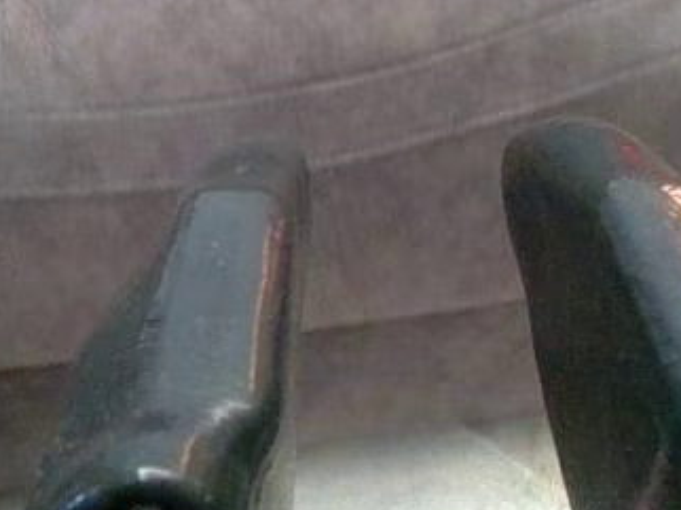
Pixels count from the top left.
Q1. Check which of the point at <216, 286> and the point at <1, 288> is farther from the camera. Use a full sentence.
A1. Out of the point at <216, 286> and the point at <1, 288>, the one further from the camera is the point at <1, 288>.

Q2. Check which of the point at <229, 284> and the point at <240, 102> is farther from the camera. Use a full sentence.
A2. Out of the point at <229, 284> and the point at <240, 102>, the one further from the camera is the point at <240, 102>.

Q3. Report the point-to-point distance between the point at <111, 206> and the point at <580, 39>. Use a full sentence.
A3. The actual distance between the point at <111, 206> and the point at <580, 39> is close to 24.5 cm.

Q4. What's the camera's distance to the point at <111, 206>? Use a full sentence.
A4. Along the camera's viewing axis, the point at <111, 206> is 41.7 cm out.

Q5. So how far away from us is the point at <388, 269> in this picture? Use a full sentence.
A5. The point at <388, 269> has a depth from the camera of 46.5 cm.

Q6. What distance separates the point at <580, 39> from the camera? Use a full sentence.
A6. The camera sees the point at <580, 39> at a depth of 41.9 cm.

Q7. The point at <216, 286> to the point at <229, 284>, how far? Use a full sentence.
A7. The direct distance between the point at <216, 286> and the point at <229, 284> works out to 0.1 cm.

